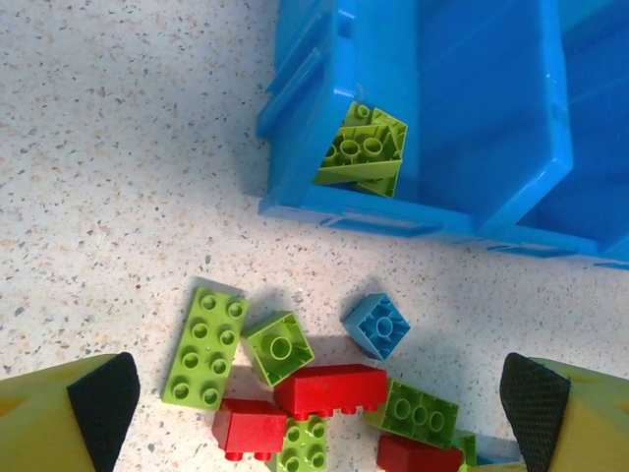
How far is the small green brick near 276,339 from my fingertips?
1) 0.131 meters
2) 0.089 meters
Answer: 1
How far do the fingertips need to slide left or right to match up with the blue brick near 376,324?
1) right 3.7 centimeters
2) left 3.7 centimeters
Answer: 1
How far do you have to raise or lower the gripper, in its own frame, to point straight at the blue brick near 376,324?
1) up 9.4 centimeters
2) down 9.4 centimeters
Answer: 2
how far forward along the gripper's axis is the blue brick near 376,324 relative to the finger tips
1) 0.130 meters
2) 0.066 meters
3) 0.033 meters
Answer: 1
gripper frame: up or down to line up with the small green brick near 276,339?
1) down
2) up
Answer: 1
